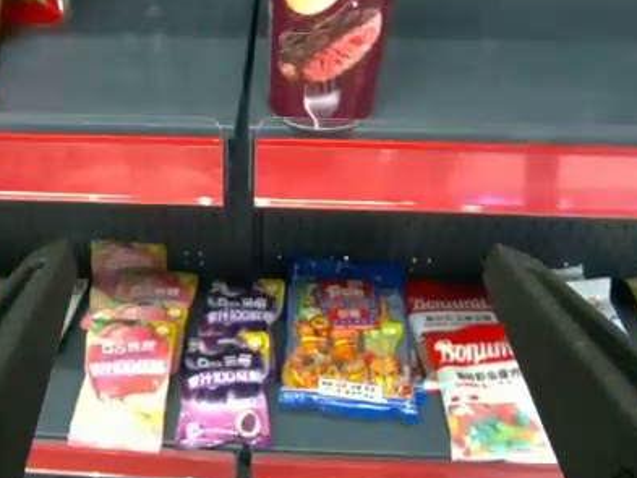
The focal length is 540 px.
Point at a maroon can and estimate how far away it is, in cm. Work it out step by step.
Location: (329, 17)
Edges: (271, 57), (381, 57)
Span in the image = 381 - 271 = 110 px
True span: about 5.9 cm
Distance from the camera = focal length * true span / span in the image = 540 * 5.9 / 110 = 29.0 cm
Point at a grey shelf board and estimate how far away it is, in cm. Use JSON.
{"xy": [132, 70], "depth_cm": 37.0}
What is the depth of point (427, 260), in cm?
77.4
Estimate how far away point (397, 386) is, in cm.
63.7
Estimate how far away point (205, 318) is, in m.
0.728
